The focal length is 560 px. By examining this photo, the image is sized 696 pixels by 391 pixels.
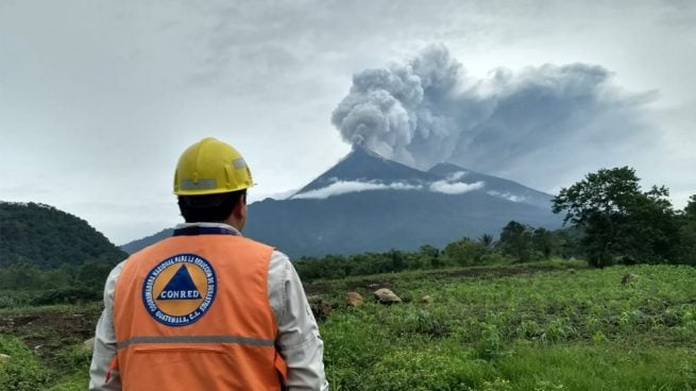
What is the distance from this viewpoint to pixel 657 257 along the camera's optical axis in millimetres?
32875

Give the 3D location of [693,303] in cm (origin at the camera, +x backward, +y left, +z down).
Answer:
(-1134, -703, 220)

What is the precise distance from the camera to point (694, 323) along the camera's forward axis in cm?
834

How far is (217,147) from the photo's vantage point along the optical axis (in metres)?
2.31

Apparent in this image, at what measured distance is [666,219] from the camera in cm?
3359

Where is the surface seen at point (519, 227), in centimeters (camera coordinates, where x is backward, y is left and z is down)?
(-4253, -1307, 248)

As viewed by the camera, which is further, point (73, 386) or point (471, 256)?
point (471, 256)

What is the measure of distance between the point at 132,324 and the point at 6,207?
184 ft

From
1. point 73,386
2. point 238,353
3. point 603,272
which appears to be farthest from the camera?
point 603,272

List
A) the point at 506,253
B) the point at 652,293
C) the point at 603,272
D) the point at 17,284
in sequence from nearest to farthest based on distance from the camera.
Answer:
the point at 652,293, the point at 603,272, the point at 17,284, the point at 506,253

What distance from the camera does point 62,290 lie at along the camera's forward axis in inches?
819

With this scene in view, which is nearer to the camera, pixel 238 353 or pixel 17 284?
pixel 238 353

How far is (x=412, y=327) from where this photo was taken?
32.6ft

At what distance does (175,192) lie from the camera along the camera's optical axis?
7.42 feet

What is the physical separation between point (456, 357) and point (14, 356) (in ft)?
25.6

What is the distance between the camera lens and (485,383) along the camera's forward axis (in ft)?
17.8

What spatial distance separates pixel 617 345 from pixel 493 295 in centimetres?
675

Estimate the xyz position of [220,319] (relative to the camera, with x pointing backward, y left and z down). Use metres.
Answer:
(-1.92, 0.44, 0.43)

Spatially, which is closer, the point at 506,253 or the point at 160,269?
the point at 160,269

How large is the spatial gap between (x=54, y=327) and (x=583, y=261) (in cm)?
2829

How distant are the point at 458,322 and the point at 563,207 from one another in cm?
2928

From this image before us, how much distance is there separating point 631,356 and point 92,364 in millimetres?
6180

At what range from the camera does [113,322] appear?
2154 millimetres
